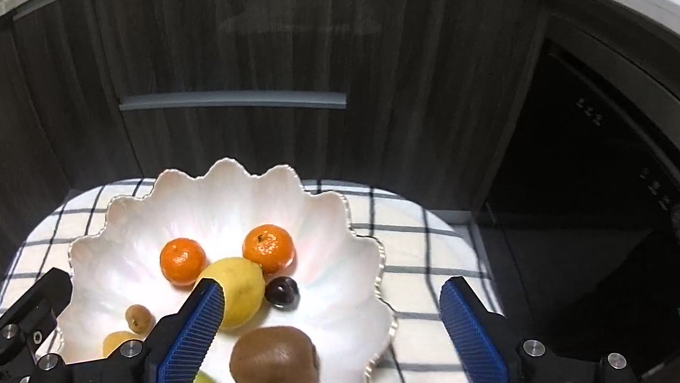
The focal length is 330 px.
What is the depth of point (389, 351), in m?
0.25
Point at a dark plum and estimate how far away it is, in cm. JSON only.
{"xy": [282, 292], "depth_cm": 26.0}
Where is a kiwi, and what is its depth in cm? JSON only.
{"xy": [274, 363], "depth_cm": 19.1}
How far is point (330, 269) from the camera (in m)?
0.28
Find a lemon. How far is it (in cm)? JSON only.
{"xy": [240, 291], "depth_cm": 22.9}
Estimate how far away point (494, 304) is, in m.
0.28
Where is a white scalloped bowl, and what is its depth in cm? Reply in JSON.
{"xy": [327, 231], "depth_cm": 28.9}
